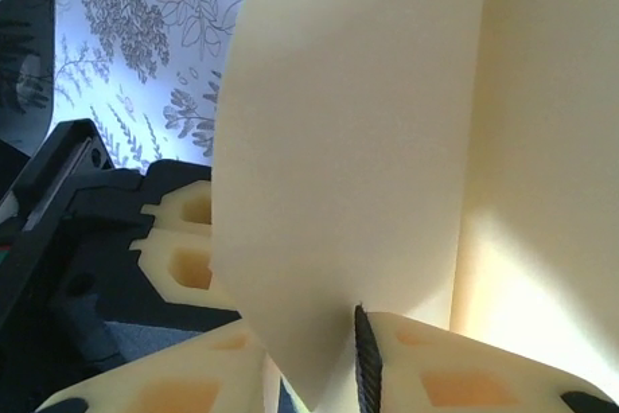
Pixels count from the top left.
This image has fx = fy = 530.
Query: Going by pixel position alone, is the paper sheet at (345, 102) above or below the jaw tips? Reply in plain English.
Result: The paper sheet at (345, 102) appears above the jaw tips in the camera image.
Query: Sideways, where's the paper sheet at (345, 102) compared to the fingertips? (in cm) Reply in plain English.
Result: Something like 0.3 centimetres right.
